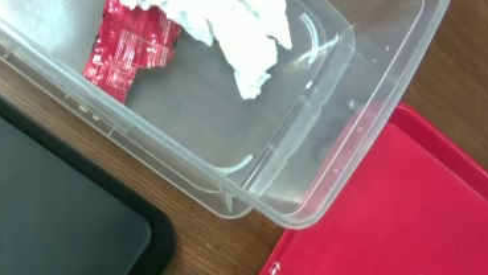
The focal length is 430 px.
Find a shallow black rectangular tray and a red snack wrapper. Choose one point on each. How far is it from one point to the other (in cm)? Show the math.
Shallow black rectangular tray: pixel (32, 230), depth ≈ 29.3 cm
Red snack wrapper: pixel (138, 33), depth ≈ 28.5 cm
Offset in the image plane ≈ 15.1 cm
Depth offset = 29.3 - 28.5 = 0.8 cm
Distance = √(offset in the image plane² + depth offset²) = √(15.1² + 0.8²) = 15.1 cm
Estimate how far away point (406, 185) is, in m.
0.37
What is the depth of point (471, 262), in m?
0.39
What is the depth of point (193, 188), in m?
0.32
